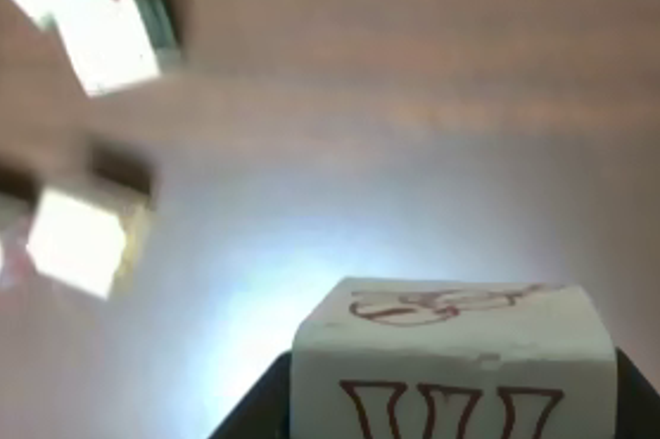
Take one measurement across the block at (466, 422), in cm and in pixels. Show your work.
Real size ≈ 3.4 cm
Opposite edges: (290, 422), (616, 422)
Size in pixels = 616 − 290 = 326 px
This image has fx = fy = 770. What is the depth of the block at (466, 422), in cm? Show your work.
Distance from the camera = focal length × real size / size in pixels = 770 × 3.4 / 326 = 8.0 cm
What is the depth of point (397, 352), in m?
0.079
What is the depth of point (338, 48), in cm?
31.1
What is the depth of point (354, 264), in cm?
32.5
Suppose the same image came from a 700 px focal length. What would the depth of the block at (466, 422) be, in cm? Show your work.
Distance from the camera = focal length × real size / size in pixels = 700 × 3.4 / 326 = 7.3 cm
